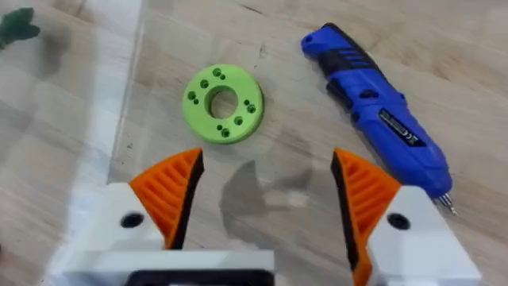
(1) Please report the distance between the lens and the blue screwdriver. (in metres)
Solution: ~0.274 meters
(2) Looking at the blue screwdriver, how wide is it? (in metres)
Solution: ~0.050 meters
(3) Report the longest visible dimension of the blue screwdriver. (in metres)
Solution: ~0.227 meters
